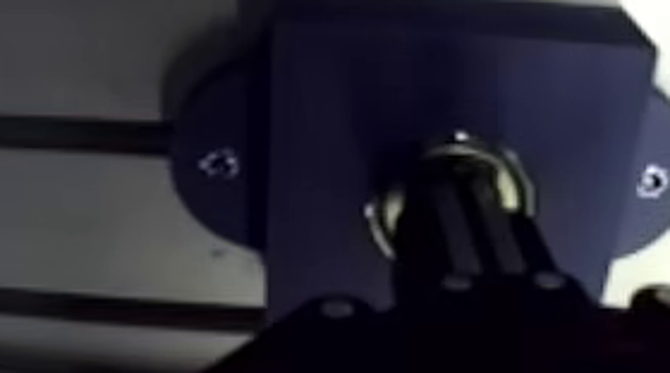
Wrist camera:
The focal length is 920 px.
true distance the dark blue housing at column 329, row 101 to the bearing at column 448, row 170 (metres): 0.03
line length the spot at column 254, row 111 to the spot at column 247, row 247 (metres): 0.03
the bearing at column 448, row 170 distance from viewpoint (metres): 0.18
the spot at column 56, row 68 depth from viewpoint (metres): 0.20
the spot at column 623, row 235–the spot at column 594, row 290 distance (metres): 0.02
